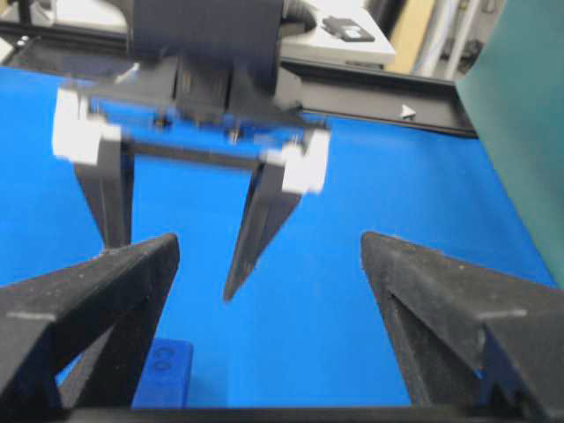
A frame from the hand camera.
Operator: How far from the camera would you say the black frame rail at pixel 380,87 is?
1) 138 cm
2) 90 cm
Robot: 2
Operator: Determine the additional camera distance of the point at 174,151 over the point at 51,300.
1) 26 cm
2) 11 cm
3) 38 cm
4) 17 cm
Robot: 4
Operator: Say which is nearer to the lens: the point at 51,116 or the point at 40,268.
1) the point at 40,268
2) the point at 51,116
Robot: 1
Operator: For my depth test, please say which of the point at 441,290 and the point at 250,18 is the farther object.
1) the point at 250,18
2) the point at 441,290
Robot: 1
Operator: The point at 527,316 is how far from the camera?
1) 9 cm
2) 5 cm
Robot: 1
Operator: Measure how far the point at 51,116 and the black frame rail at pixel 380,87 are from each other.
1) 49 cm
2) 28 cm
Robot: 1
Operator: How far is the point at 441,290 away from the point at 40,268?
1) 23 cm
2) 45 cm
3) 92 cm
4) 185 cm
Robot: 2
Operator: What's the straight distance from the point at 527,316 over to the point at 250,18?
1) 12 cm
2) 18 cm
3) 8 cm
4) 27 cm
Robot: 2
